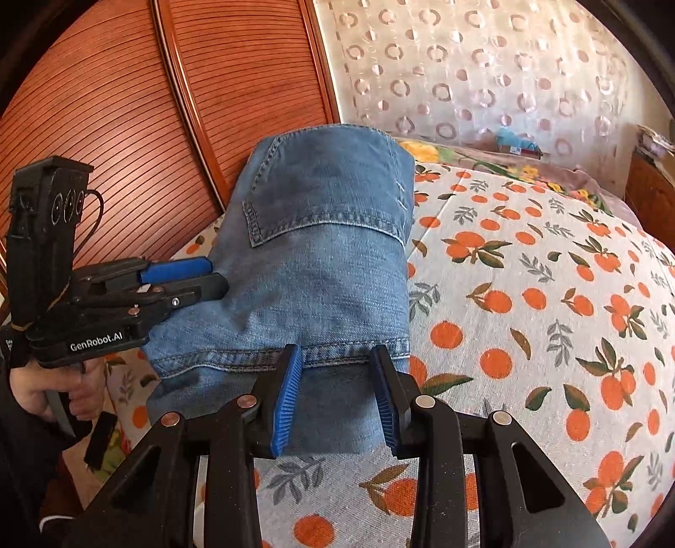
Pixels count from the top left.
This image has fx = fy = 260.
From the camera's point of view, which is nearer: point x=305, y=455 or point x=529, y=175? point x=305, y=455
Along the optical axis, what's the offset from point x=325, y=399 to point x=390, y=162? about 75 mm
Which would the camera see as farther away: point x=422, y=315 or point x=139, y=339? point x=422, y=315
Based on this photo, what's the distance between point x=422, y=315 and point x=139, y=339? about 160 mm
Estimate how far from the lens point x=240, y=355 is. about 117 mm
